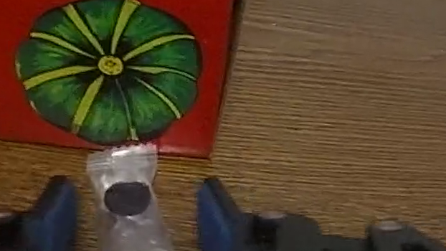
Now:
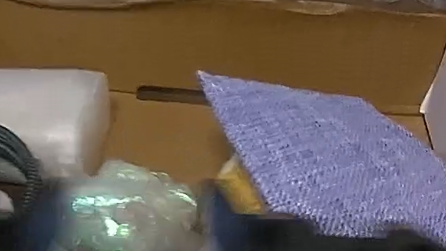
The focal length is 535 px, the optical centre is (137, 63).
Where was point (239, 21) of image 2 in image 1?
out of view
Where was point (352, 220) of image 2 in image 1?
out of view
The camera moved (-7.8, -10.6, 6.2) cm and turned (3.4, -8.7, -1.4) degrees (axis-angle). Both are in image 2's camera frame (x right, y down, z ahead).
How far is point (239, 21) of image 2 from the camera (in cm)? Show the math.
In image 1: out of view, so can't triangulate
Depth: about 30.1 cm
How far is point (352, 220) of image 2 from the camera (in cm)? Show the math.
In image 1: out of view, so can't triangulate
Depth: about 15.4 cm
